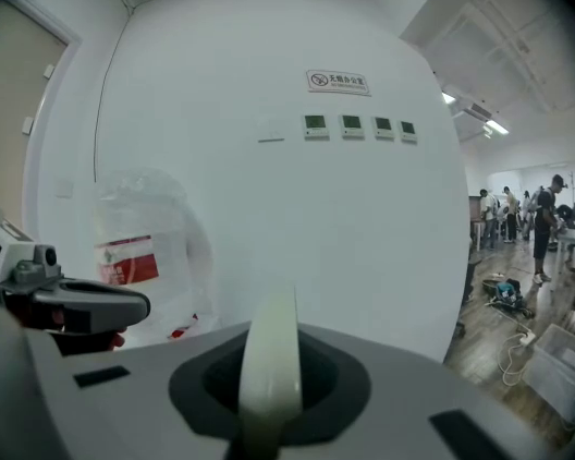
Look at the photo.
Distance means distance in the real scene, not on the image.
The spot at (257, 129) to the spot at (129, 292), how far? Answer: About 57 centimeters
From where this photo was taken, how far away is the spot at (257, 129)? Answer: About 51 centimeters
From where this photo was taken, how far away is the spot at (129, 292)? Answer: About 11 centimeters
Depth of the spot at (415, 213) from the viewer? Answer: About 57 centimeters
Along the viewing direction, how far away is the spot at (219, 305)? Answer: About 53 centimeters
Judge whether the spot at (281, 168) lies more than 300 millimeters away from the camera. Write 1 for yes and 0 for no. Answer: 1
